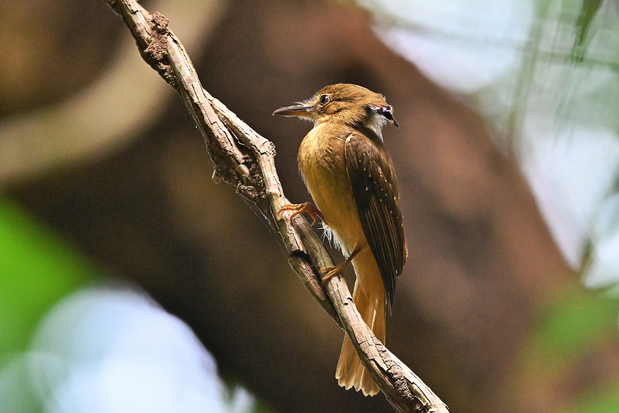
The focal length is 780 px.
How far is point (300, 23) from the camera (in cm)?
42.9
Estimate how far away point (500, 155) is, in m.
0.444
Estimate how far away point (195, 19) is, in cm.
41.4
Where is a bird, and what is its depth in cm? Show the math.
Pixel: (355, 204)
Endpoints: (340, 83), (377, 393)
Size in pixels = √((377 - 340)² + (393 - 83)²) = 312 px
Actual size ≈ 14.3 cm
Depth = focal length · actual size / size in pixels = 780 · 14.3 / 312 = 35.8 cm
